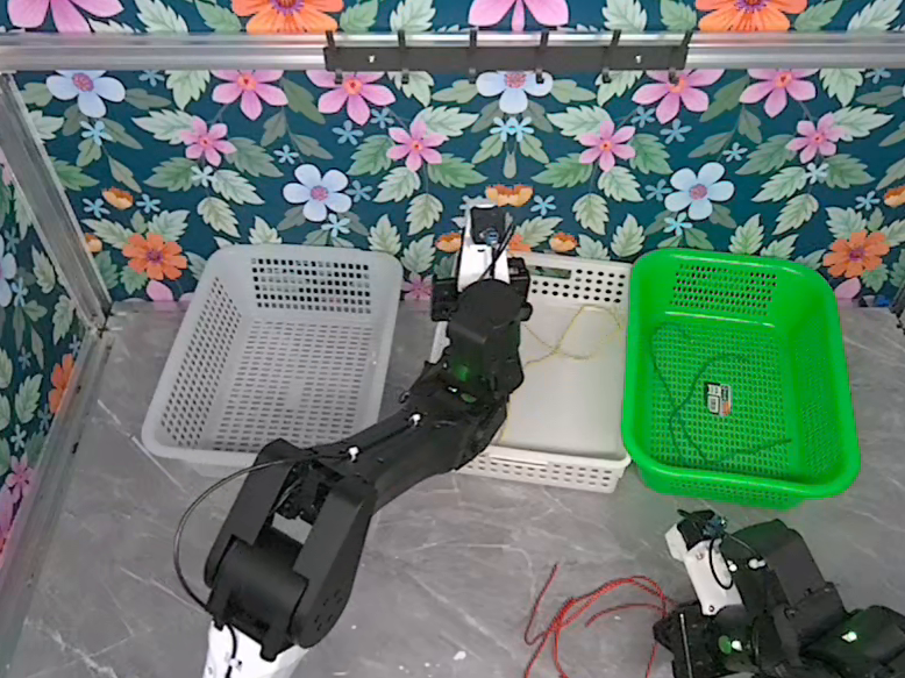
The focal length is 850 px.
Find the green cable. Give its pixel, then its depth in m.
(677, 413), 1.094 m
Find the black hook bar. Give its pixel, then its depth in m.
(542, 56), 0.932 m
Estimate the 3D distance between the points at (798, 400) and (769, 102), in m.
0.38
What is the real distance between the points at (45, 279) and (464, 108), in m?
0.61
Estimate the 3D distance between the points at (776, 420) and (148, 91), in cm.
86.8
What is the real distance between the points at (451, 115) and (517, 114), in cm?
7.9
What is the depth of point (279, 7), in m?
0.92
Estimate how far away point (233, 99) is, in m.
1.01
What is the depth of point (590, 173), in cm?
109.7
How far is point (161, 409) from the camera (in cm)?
98.8
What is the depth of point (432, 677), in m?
0.89
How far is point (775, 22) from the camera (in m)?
0.94
